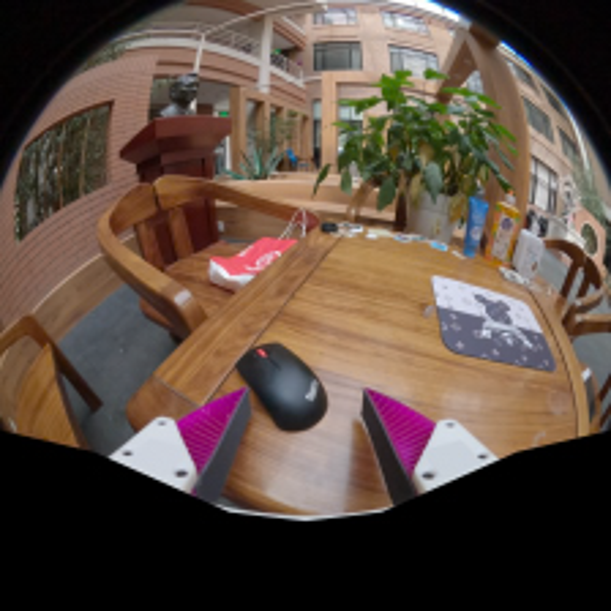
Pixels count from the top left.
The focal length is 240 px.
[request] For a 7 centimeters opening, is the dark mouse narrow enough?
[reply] yes
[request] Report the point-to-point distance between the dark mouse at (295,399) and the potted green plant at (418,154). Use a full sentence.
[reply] The actual distance between the dark mouse at (295,399) and the potted green plant at (418,154) is close to 100.3 centimeters.
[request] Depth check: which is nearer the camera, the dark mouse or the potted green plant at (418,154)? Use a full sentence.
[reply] Measured from the camera, the closer of the dark mouse and the potted green plant at (418,154) is the dark mouse.
